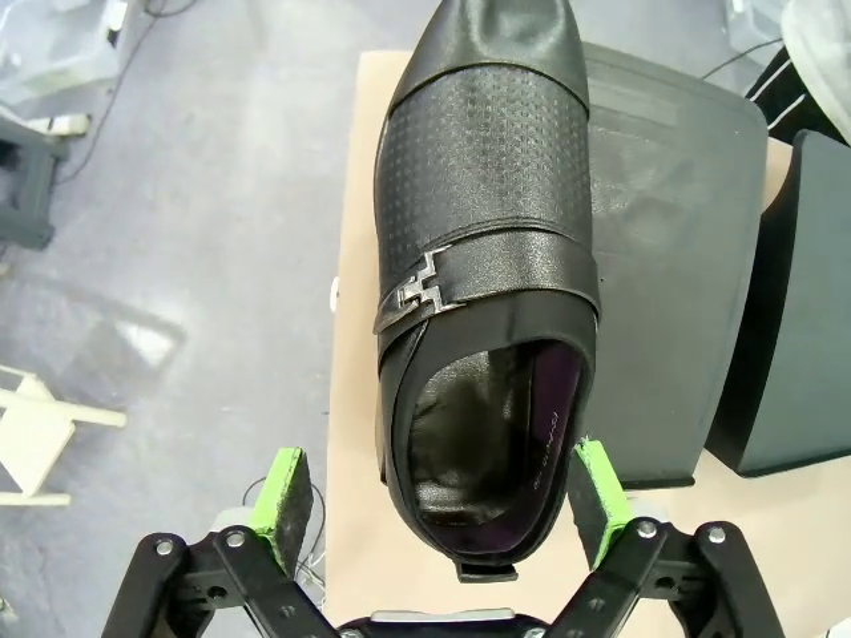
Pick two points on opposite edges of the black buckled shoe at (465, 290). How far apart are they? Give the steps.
True size ≈ 8.1 cm
Edges: (380, 290), (597, 290)
Size in the image = 597 - 380 = 217 px
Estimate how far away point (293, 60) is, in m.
1.137
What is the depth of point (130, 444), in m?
1.119
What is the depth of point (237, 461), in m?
1.145
